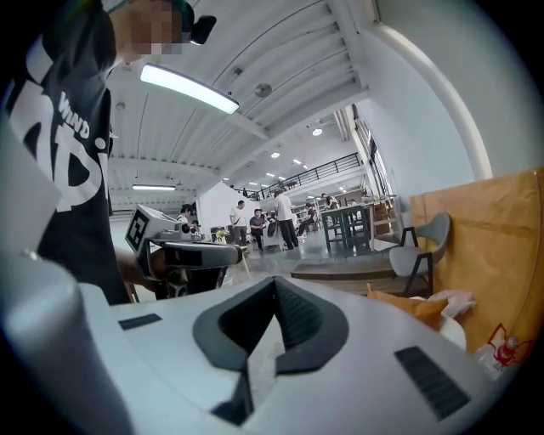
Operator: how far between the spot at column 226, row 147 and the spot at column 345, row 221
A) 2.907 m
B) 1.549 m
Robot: A
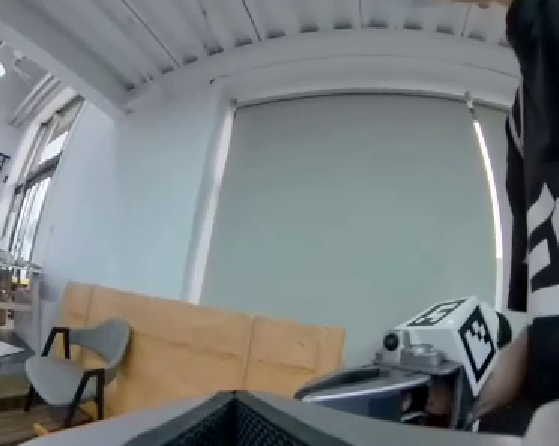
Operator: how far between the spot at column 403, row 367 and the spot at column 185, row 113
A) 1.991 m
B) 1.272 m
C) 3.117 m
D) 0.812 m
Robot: A
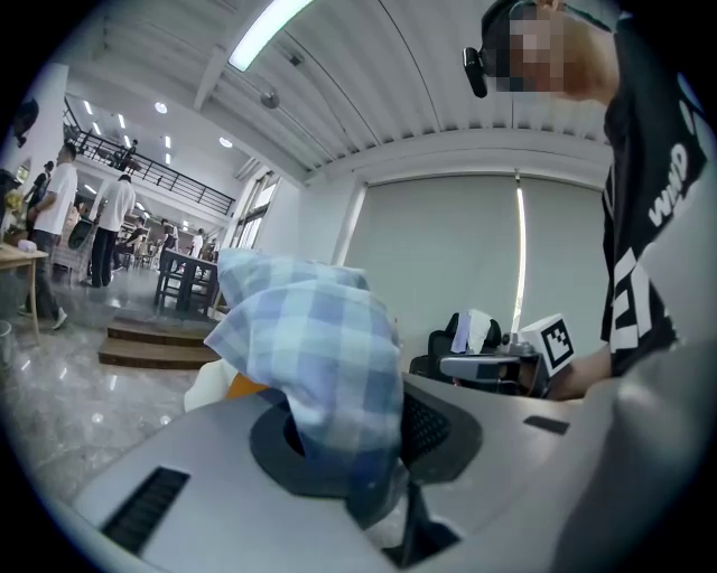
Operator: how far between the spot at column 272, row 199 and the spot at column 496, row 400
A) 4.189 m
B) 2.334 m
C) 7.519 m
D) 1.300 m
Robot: A
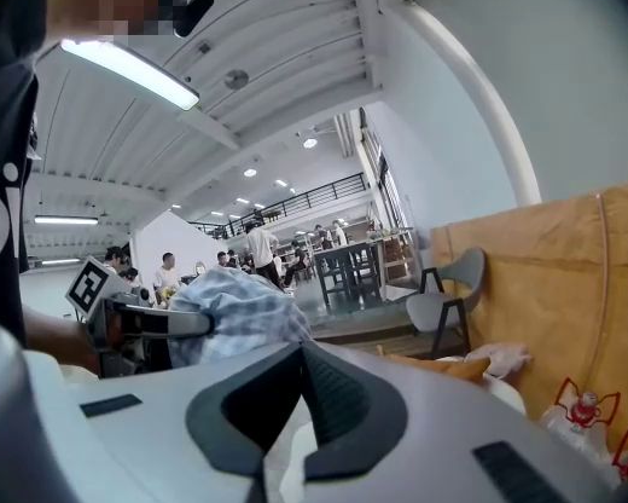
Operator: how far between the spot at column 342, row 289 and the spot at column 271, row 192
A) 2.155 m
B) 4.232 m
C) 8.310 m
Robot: B
